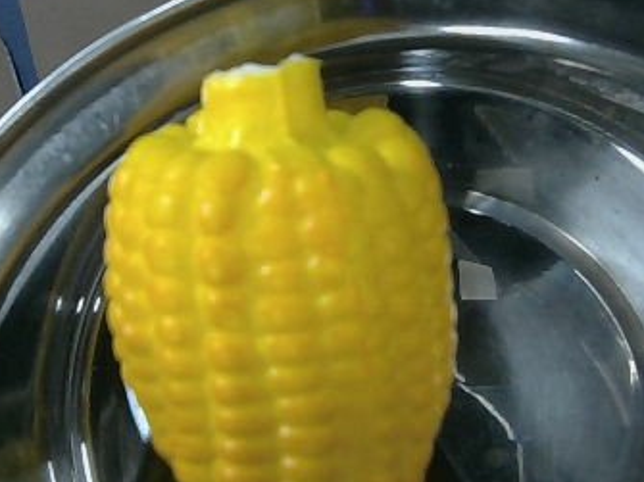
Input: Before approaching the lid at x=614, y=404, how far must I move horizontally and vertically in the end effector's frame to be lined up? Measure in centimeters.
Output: Shift 9.5 cm right and 2.5 cm down.
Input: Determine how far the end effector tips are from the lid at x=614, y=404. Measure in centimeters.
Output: My estimate: 12.8 cm.
